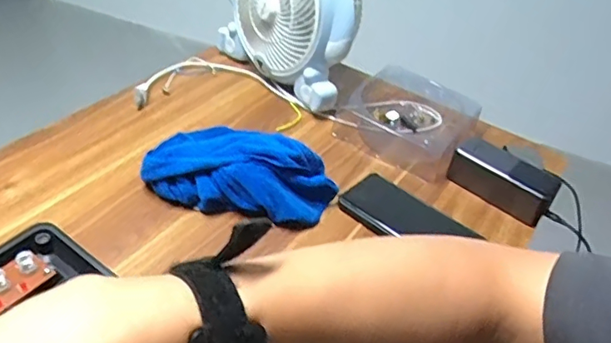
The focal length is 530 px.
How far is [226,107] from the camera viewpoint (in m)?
0.792

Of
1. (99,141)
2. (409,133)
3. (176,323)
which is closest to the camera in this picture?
(176,323)

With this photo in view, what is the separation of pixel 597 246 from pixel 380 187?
175.5 centimetres

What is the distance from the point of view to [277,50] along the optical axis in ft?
2.691

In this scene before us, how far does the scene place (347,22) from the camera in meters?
0.742

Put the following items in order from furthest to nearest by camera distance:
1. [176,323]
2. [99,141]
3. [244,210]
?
[99,141], [244,210], [176,323]

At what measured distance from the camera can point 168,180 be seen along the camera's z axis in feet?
1.995

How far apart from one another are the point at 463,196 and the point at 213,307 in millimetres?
513

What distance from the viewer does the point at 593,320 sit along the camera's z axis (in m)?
0.272

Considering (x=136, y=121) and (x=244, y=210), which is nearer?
(x=244, y=210)

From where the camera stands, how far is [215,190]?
601 mm

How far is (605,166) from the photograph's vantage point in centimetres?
197.4

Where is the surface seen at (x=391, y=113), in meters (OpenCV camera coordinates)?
(0.132, -0.089, 0.809)

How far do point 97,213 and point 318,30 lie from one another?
1.287 ft

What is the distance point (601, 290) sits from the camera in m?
0.276

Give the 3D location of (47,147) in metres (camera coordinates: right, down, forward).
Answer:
(-0.336, -0.031, 0.685)

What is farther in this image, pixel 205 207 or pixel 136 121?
pixel 136 121

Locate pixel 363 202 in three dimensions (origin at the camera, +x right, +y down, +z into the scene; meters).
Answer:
(0.070, 0.038, 0.636)

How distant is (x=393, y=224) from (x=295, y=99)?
30.4 cm

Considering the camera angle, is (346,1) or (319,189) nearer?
(319,189)

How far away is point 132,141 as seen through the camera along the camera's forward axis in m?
0.722

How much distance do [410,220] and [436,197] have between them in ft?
0.372

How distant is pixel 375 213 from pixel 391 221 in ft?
0.074
